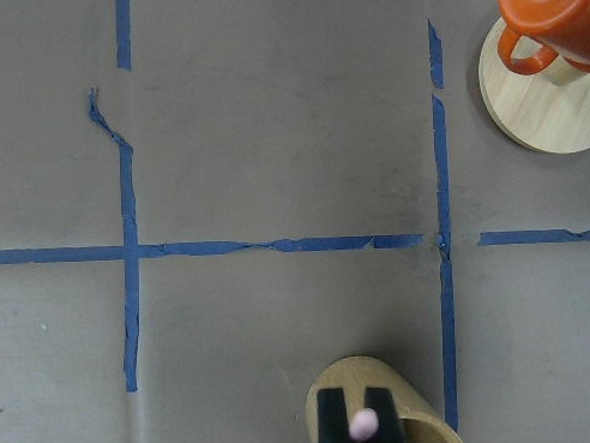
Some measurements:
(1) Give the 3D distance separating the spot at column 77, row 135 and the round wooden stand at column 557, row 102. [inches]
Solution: 14.2
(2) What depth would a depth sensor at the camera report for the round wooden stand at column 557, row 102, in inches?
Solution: 16.6
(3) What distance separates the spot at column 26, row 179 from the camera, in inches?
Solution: 15.9
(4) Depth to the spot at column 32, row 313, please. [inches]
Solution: 15.9
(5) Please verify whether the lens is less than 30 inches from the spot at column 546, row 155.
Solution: yes
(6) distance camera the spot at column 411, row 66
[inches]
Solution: 16.8
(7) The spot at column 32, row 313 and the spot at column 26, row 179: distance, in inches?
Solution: 3.8
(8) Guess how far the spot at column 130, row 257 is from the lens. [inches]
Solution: 16.1
